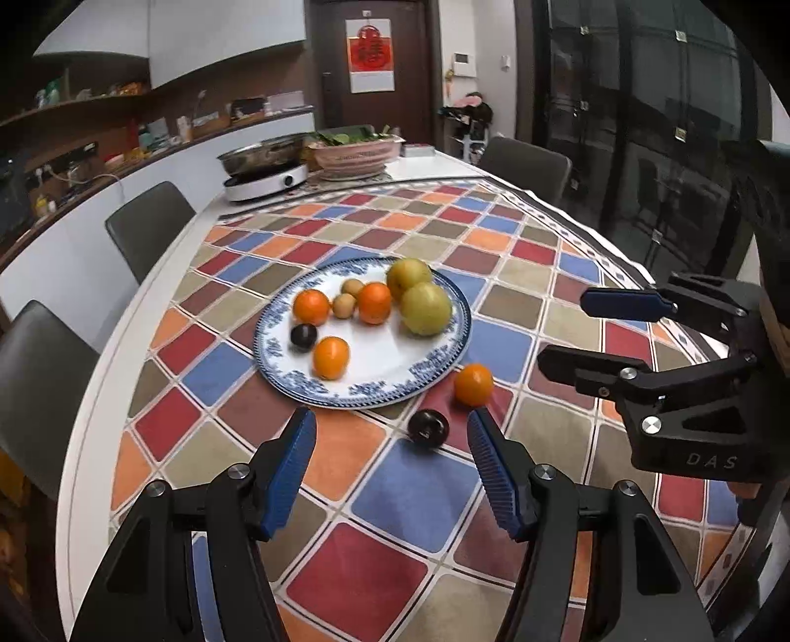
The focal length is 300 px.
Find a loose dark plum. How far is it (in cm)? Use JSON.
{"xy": [427, 428], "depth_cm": 19.6}
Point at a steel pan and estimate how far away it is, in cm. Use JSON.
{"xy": [265, 155], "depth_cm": 61.5}
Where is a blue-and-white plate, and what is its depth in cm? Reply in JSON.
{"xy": [277, 356], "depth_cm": 27.0}
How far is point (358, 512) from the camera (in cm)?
17.6
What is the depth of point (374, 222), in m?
0.502
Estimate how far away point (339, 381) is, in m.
0.248
